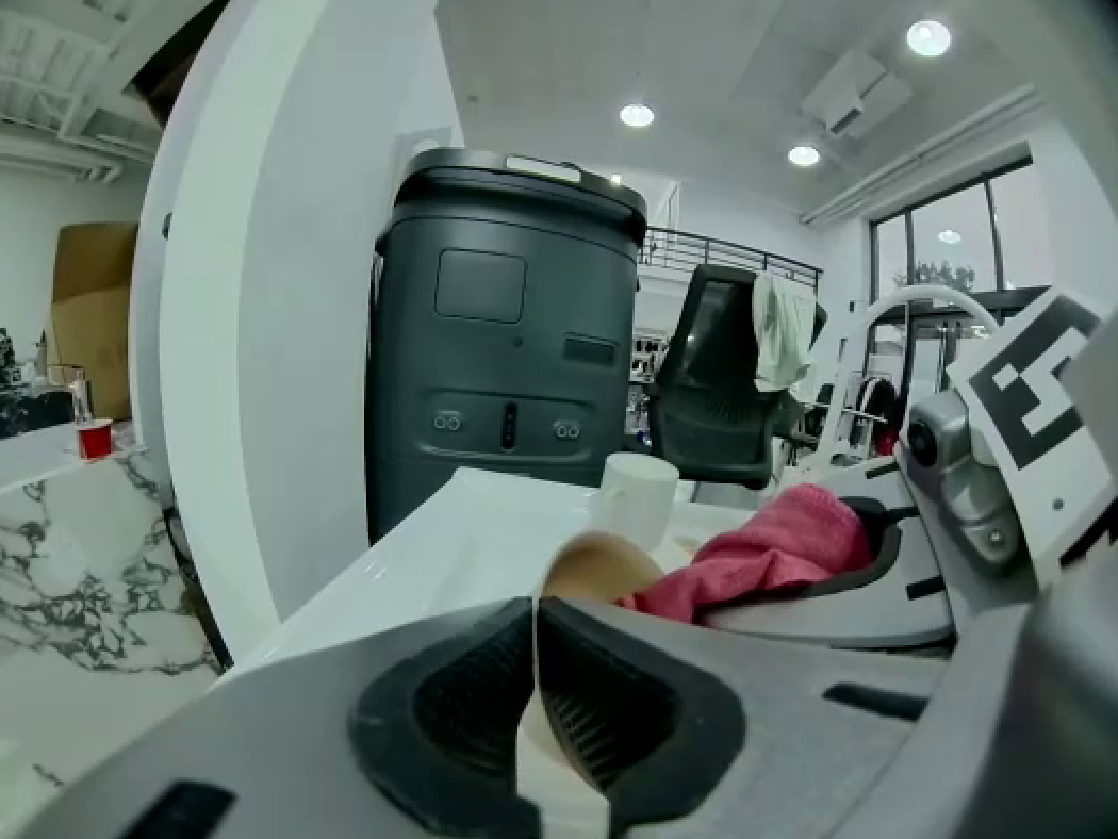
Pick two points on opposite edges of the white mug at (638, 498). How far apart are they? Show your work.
Real size ≈ 8.1 cm
Endpoints: (601, 485), (669, 510)
Size in pixels = √((669 − 601)² + (510 − 485)²) = 72 px
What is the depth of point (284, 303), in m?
0.316
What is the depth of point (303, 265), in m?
0.328
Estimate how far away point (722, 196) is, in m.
4.601
